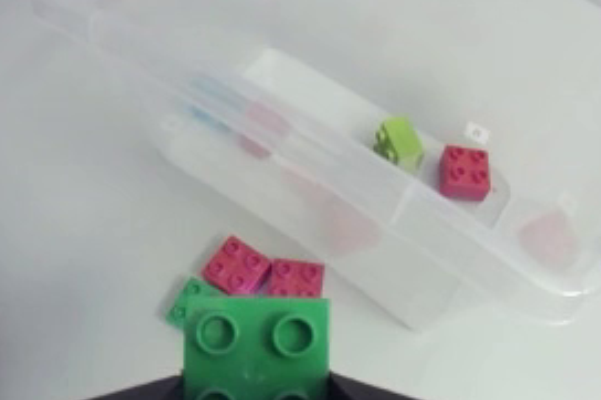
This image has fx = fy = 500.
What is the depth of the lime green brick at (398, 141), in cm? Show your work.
Real size: about 3.8 cm
Edges: (381, 124), (421, 165)
Size in the image = sqrt((421 - 381)^2 + (165 - 124)^2) = 57 px
Depth = focal length * real size / size in the image = 500 * 3.8 / 57 = 33.3 cm
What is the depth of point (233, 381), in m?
0.101
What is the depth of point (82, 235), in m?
0.346
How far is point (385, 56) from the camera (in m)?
0.330
